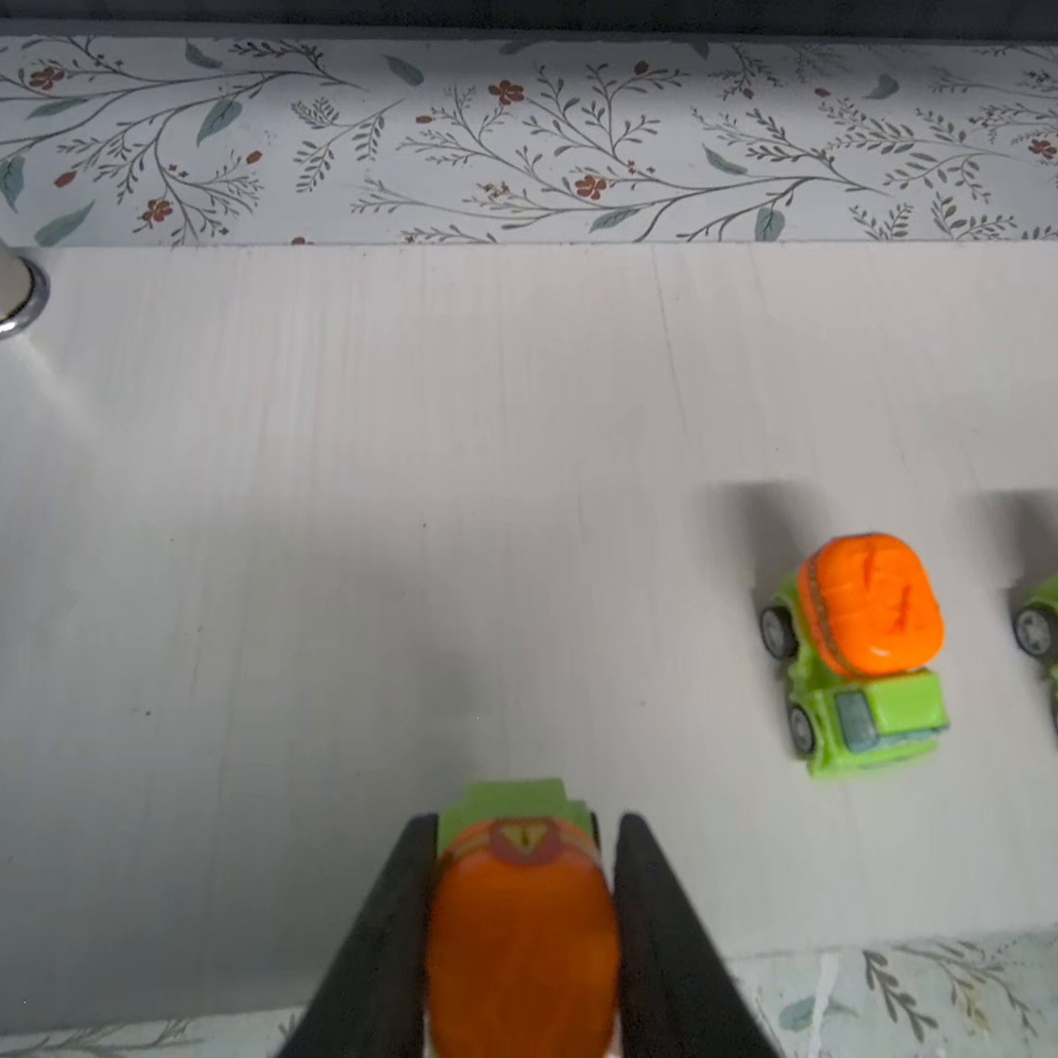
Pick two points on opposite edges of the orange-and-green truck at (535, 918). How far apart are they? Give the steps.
Real span ≈ 2.2 cm
Endpoints: (431, 918), (616, 918)
Span in the image = 616 - 431 = 185 px
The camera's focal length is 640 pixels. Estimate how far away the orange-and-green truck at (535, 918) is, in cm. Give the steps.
Depth = focal length * real span / span in the image = 640 * 2.2 / 185 = 7.6 cm
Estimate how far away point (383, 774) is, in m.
0.154
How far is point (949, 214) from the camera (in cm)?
33.1
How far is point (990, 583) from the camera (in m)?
0.183
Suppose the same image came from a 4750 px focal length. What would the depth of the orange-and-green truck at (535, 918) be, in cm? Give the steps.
Depth = focal length * real span / span in the image = 4750 * 2.2 / 185 = 56.5 cm
